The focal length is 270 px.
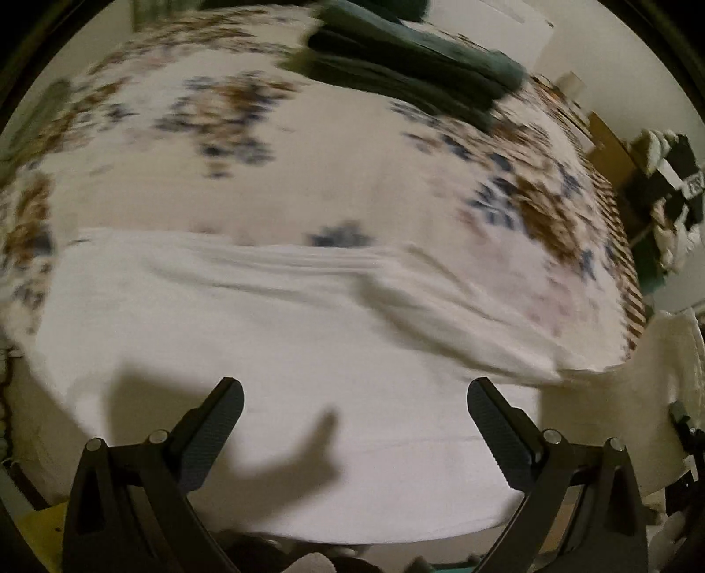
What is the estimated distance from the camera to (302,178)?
0.263 meters

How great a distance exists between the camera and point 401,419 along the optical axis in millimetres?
232

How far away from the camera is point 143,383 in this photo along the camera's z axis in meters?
0.181

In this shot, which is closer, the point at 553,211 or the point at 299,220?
the point at 299,220

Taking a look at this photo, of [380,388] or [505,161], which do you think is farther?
[505,161]

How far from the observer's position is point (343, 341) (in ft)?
0.788

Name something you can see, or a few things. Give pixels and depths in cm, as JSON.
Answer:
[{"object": "floral bedsheet", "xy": [309, 176], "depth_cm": 26.5}, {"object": "white pants", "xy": [282, 353], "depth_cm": 22.5}]

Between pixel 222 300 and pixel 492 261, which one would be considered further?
pixel 492 261

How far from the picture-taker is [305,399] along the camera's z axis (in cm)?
21.8

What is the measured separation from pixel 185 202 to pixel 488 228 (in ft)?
1.146

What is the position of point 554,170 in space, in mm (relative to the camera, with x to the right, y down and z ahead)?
(379, -253, 369)

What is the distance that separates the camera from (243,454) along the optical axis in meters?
0.188

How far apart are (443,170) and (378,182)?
9.8 centimetres

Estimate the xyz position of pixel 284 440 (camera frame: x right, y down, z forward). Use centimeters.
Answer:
(-6.1, 11.7, 20.2)

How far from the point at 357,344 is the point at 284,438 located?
10.6cm

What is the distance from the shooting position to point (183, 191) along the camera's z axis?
0.229 metres

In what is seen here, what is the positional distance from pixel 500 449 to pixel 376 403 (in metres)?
0.165

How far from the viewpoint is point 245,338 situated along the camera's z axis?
0.723 feet
